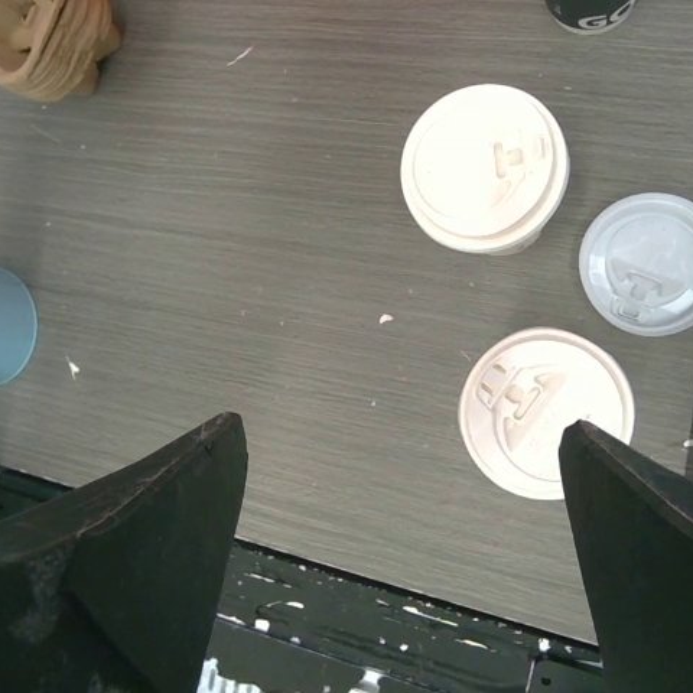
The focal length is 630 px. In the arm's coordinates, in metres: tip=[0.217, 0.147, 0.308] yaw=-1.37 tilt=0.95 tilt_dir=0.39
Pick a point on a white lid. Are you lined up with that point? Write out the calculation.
White lid: pixel (546, 381)
Going straight down, the gripper lands at: (495, 405)
Offset right in the image ≈ 0.025 m
Offset up in the image ≈ 0.012 m
Image right, in the arm's axes = (cos(yaw), sin(yaw)) = (cos(-1.37), sin(-1.37)) = (0.199, -0.980)
Image up, in the arm's axes = (-sin(yaw), cos(yaw)) = (0.980, 0.199)
Move = offset right · image right + offset up · image up = 0.025 · (0.199, -0.980) + 0.012 · (0.980, 0.199) = (0.017, -0.022) m
New position = tip + move = (0.217, 0.147) + (0.017, -0.022) = (0.234, 0.125) m
Length of the move = √(0.017² + (-0.022)²) = 0.028 m
Lined up (within 0.02 m)? 0.028 ≥ 0.02, so no
